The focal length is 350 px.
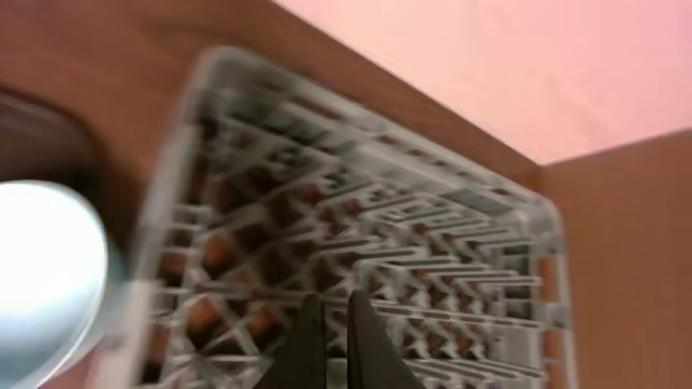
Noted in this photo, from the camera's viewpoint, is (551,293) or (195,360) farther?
(551,293)

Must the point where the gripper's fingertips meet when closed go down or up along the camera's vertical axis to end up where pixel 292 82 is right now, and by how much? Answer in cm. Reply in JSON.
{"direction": "up", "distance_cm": 12.1}

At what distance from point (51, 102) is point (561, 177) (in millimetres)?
749

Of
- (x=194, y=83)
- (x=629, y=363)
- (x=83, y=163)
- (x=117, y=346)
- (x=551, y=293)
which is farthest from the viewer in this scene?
(x=629, y=363)

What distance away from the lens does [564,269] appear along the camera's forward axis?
45.8 centimetres

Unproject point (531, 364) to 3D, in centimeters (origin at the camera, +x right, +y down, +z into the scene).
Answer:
(24.2, 22.1, 44.6)

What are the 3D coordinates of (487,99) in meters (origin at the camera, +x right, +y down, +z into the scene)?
(0.215, -0.138, 0.520)

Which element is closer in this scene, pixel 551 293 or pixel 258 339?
pixel 258 339

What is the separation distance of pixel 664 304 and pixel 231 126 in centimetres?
62.1

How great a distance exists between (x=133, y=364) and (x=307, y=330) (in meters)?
0.154

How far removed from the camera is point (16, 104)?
0.247m

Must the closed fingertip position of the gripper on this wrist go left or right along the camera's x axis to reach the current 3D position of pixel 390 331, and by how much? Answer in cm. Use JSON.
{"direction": "right", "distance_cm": 5.2}

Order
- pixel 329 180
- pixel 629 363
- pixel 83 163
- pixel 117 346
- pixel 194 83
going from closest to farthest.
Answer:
pixel 117 346
pixel 194 83
pixel 83 163
pixel 329 180
pixel 629 363

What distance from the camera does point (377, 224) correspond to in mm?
393

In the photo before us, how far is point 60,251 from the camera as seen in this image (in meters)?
0.231

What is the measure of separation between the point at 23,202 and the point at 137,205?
74mm

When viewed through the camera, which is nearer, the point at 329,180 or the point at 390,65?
the point at 329,180

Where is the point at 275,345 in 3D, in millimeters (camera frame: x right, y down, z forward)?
(-59, 132, 304)

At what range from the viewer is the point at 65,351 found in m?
0.208

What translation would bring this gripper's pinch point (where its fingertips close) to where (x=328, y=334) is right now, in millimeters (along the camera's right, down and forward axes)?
(-14, 100, 237)

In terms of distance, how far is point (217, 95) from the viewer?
0.274m

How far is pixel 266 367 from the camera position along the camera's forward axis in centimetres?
29.1

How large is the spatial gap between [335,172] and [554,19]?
0.290m

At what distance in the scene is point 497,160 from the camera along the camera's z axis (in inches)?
24.00

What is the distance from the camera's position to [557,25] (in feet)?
1.262

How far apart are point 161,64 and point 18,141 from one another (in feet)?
0.404

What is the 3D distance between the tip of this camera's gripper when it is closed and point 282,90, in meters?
0.224
